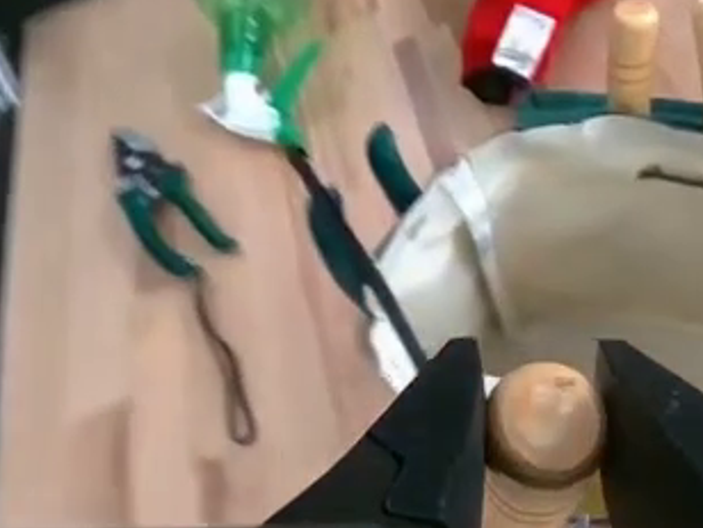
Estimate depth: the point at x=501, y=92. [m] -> Around 0.473m.
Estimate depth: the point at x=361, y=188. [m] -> Around 0.492m.
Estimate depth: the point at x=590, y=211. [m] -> Around 0.290m.
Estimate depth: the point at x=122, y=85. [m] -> Around 0.640m.
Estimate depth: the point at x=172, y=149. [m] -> Around 0.581m.
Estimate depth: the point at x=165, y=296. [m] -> Around 0.513m.
